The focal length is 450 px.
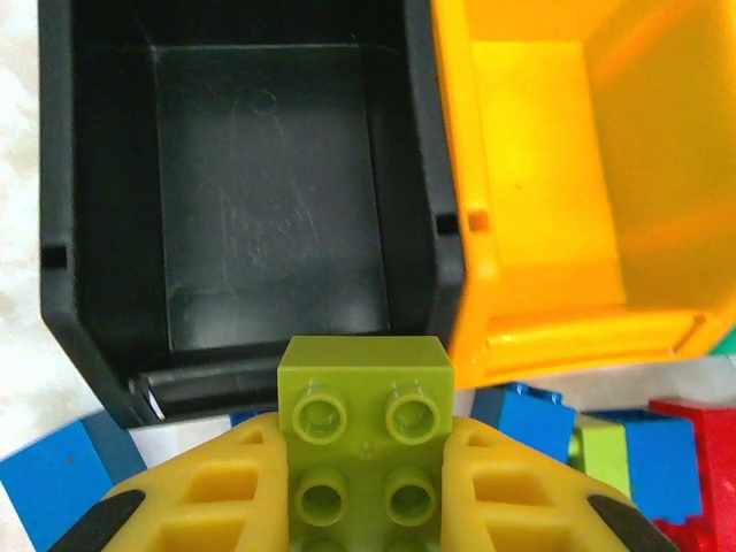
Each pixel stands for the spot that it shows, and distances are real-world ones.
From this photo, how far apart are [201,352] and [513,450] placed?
0.153 metres

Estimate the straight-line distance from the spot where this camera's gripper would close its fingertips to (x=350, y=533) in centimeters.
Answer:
1.7

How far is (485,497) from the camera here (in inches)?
2.80

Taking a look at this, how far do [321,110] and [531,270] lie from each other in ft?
0.421

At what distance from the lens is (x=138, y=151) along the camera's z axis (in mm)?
180

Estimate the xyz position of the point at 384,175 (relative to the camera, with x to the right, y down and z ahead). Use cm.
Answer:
(1.0, -4.5, 19.5)

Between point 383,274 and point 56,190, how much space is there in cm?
13.1

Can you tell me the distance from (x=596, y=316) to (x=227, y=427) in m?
0.163

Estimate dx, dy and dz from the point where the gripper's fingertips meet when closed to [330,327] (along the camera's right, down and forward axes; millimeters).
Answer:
(-14, -13, 112)

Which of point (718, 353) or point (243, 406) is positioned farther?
point (718, 353)

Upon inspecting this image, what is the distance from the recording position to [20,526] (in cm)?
18.3

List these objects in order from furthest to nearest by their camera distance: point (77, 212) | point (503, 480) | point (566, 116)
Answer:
point (566, 116), point (77, 212), point (503, 480)

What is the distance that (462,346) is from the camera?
15.9 cm

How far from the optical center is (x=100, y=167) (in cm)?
14.4

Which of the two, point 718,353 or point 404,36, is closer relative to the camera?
point 404,36

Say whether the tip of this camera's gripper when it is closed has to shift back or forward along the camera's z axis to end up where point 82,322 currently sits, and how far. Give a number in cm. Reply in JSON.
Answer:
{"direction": "forward", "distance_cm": 3.1}

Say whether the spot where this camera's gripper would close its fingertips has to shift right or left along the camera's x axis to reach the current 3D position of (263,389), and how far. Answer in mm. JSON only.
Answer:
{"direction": "left", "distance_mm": 36}

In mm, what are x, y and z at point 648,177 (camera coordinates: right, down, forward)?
(132, -47, 205)

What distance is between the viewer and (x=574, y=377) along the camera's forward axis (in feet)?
0.723

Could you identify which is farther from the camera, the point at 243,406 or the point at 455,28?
the point at 243,406

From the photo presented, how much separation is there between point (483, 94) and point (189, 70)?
145 millimetres

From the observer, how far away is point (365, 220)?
0.702ft

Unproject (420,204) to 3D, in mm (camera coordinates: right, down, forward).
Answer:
(19, -24, 145)

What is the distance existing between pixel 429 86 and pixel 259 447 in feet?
0.388

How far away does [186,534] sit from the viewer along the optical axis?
56mm

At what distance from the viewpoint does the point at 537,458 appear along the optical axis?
73 mm

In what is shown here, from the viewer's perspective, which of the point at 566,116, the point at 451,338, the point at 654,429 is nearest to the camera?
the point at 451,338
